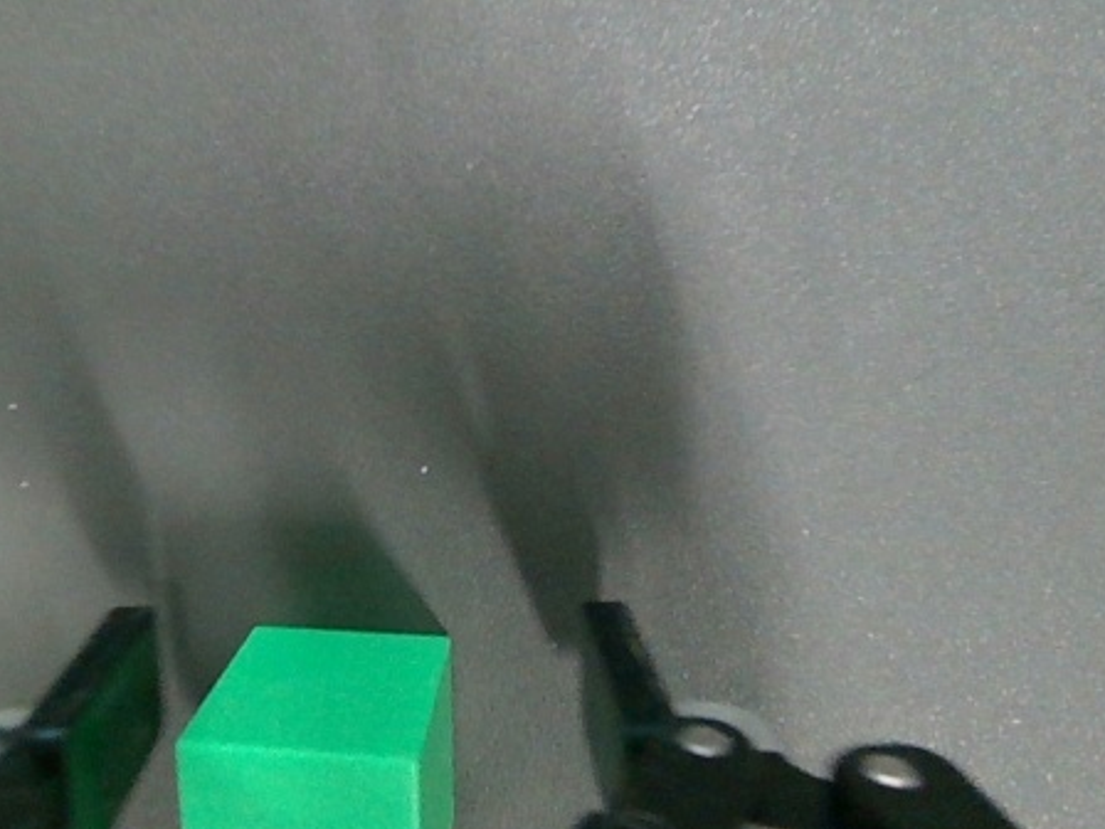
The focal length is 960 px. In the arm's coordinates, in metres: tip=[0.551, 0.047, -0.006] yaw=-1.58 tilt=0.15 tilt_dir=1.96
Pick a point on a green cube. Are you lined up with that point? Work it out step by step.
Green cube: at (314, 778)
Spot straight below the gripper: (371, 685)
Gap right in the image ≈ -0.001 m
Gap up in the image ≈ 0.006 m (as if seen from straight overhead; perspective puts the point's pixel below the landing spot)
Image right, in the arm's axes = (cos(yaw), sin(yaw)) = (cos(-1.58), sin(-1.58)) = (-0.009, -1.000)
Image up, in the arm's axes = (-sin(yaw), cos(yaw)) = (1.000, -0.009)
Move = gap right · image right + gap up · image up = -0.001 · (-0.009, -1.000) + 0.006 · (1.000, -0.009) = (0.006, 0.001) m
Goal = tip + move = (0.551, 0.047) + (0.006, 0.001) = (0.557, 0.048) m
Distance to move = √(0.006² + 0.001²) = 0.006 m
Lined up (within 0.02 m)? 0.006 < 0.02, so yes
